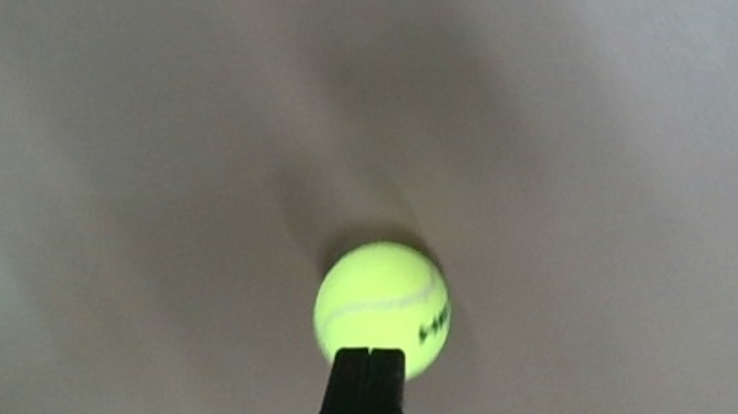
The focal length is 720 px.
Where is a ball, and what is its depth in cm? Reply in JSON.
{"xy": [383, 311], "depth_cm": 32.1}
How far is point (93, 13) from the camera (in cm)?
38.5
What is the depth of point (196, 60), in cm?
38.0
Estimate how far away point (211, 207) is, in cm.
39.9
